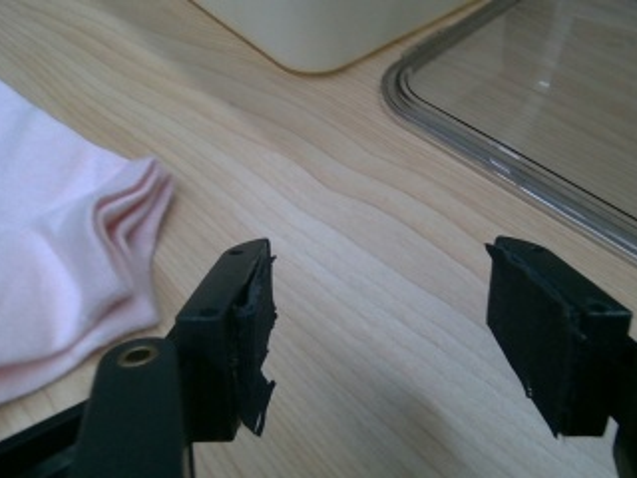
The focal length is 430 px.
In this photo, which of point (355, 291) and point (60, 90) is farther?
point (60, 90)

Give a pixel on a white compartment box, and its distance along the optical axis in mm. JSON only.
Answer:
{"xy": [323, 30], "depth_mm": 198}

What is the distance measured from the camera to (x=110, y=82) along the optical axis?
0.732 ft

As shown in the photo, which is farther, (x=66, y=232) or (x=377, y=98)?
(x=377, y=98)

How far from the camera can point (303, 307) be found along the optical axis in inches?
5.78

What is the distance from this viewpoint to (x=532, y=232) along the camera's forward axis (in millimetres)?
161

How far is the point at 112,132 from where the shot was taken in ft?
0.661

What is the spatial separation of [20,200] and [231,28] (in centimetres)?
14.2

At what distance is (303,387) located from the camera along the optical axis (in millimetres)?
131

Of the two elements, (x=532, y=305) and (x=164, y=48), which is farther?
(x=164, y=48)

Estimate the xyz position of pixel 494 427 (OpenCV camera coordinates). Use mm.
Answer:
(51, 55, 122)

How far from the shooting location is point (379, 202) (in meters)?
0.172

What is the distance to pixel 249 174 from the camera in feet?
0.602

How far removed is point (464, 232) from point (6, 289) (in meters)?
0.158

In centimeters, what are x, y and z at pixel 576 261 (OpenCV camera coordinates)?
(9.5, 0.8, 15.2)

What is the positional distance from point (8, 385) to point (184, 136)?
11.5 cm

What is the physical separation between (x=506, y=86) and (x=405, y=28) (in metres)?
0.063

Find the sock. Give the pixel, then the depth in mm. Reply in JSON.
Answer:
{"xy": [14, 269], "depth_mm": 147}

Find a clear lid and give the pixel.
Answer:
(600, 170)

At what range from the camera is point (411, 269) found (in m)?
0.154
